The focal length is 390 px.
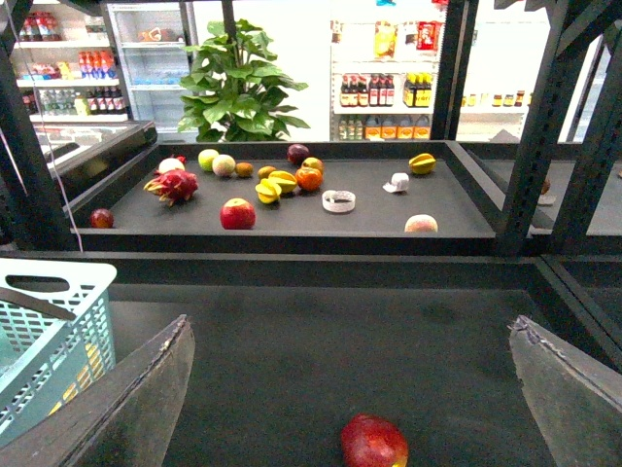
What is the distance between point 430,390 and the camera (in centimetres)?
59.8

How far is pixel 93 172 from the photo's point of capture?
1.23 metres

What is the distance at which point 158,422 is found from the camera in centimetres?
8.1

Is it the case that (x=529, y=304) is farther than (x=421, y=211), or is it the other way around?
(x=421, y=211)

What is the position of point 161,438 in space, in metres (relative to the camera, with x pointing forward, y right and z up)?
(0.083, -0.033, -0.044)

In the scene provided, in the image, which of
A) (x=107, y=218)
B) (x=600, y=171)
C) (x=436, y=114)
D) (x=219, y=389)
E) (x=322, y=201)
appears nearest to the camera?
(x=219, y=389)

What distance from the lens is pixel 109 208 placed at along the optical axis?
117.8 centimetres

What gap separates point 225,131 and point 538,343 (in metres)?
2.23

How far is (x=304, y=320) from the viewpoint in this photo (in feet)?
2.44

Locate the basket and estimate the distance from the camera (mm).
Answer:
(57, 332), 472 mm

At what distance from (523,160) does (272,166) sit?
0.92 metres

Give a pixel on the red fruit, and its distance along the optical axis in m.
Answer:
(374,443), 0.470 m

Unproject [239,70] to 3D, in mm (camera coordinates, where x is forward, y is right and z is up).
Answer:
(2112, -394, 917)

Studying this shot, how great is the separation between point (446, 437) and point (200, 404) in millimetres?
362

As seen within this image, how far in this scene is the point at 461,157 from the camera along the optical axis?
131.2 cm

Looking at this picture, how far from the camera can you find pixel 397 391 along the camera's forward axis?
59.8cm

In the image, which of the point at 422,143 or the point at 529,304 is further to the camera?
the point at 422,143

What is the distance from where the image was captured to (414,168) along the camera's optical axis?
1335mm

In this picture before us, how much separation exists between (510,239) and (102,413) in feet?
2.88
